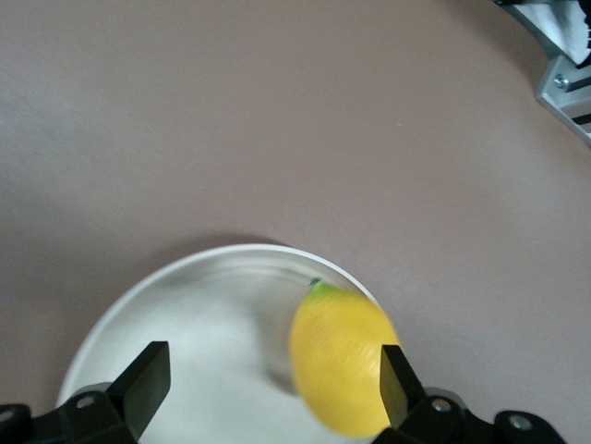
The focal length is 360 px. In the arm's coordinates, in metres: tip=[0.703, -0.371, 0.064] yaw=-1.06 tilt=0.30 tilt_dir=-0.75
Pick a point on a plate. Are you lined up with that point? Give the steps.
Plate: at (223, 304)
Spot straight below the gripper: (255, 328)
Offset right in the picture ~ -0.018 m
Offset up in the picture ~ 0.016 m
Picture right, in the arm's axes = (cos(yaw), sin(yaw)) = (cos(-1.06), sin(-1.06)) = (0.489, -0.872)
Picture up, in the arm's axes = (-sin(yaw), cos(yaw)) = (0.872, 0.489)
Move = offset right * picture right + offset up * picture up = -0.018 * (0.489, -0.872) + 0.016 * (0.872, 0.489) = (0.005, 0.024) m
New position = tip + move = (0.703, -0.371) + (0.005, 0.024) = (0.708, -0.347) m
Length of the move = sqrt(0.005**2 + 0.024**2) = 0.025 m
Lined up (within 0.02 m)? 0.025 >= 0.02, so no
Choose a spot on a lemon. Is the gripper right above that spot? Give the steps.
Lemon: at (339, 333)
Spot straight below the gripper: (255, 328)
Offset right in the picture ~ 0.041 m
Offset up in the picture ~ 0.002 m
Picture right, in the arm's axes = (cos(yaw), sin(yaw)) = (cos(-1.06), sin(-1.06)) = (0.489, -0.872)
Picture up, in the arm's axes = (-sin(yaw), cos(yaw)) = (0.872, 0.489)
Move = offset right * picture right + offset up * picture up = 0.041 * (0.489, -0.872) + 0.002 * (0.872, 0.489) = (0.022, -0.035) m
New position = tip + move = (0.703, -0.371) + (0.022, -0.035) = (0.725, -0.406) m
Length of the move = sqrt(0.022**2 + (-0.035)**2) = 0.041 m
Lined up (within 0.02 m)? 0.041 >= 0.02, so no
